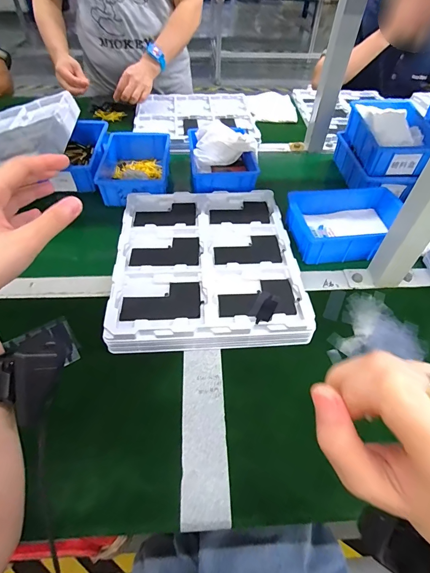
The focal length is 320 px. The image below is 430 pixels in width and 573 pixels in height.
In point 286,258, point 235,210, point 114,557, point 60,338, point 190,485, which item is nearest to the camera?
point 190,485

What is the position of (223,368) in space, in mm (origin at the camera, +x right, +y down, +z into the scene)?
(12, 107, 425)

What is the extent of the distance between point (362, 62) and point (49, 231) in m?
1.184

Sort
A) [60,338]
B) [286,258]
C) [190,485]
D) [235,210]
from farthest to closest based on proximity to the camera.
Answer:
[235,210], [286,258], [60,338], [190,485]

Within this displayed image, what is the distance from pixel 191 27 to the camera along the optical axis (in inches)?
34.50

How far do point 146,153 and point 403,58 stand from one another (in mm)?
939

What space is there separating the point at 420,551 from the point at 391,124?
0.699 metres

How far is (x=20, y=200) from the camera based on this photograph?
0.283 metres

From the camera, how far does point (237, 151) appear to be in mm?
681

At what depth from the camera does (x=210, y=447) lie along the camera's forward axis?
363mm

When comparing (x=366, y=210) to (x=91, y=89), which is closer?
(x=366, y=210)

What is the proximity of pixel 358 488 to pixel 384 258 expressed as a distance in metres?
0.414

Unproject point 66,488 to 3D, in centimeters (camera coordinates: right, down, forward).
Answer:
(-15.1, 20.7, 32.9)

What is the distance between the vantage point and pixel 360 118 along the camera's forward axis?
0.667 m

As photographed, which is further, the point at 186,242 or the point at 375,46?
the point at 375,46

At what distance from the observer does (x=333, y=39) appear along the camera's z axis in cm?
64.8

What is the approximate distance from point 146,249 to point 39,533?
14.50 inches

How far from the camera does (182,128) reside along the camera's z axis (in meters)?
0.832

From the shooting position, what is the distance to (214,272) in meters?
0.481

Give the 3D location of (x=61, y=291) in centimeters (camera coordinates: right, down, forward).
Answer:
(-24.4, 0.8, 51.5)

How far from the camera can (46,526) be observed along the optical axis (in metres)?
0.310

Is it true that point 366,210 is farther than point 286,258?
Yes

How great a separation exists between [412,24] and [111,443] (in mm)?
1356
